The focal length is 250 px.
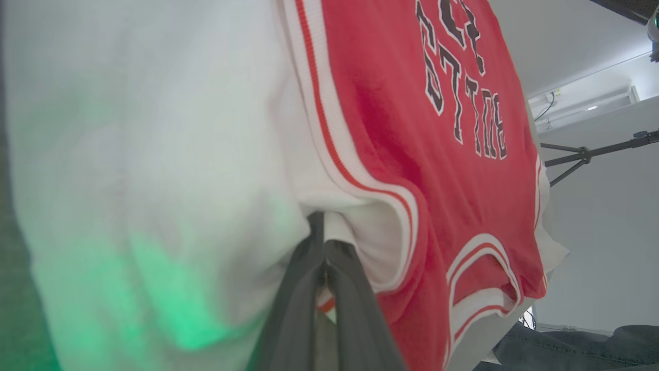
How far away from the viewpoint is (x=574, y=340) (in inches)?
29.02

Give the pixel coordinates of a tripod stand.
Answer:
(592, 154)

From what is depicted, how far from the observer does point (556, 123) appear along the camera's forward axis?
130.1cm

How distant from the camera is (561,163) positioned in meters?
0.904

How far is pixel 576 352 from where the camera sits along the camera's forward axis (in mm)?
681
